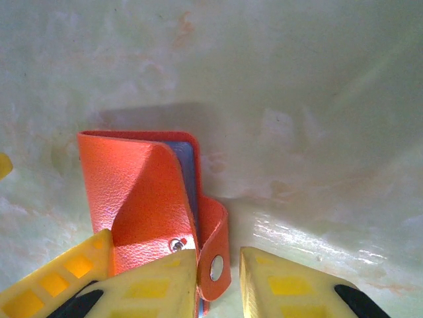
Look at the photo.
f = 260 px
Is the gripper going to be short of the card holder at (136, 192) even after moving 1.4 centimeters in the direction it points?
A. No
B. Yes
B
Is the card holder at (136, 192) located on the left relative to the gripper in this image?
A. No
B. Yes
B
